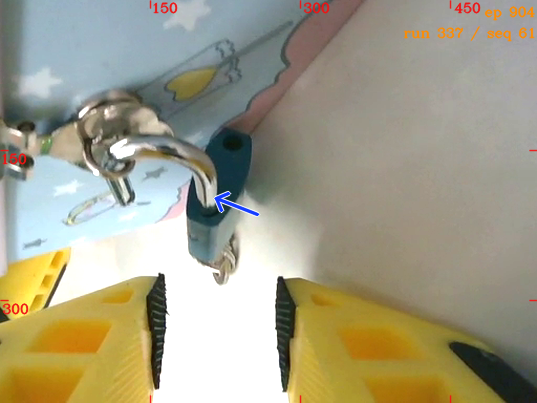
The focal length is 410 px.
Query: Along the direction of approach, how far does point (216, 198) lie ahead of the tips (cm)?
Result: About 0.7cm.
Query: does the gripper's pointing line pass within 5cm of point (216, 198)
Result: Yes.
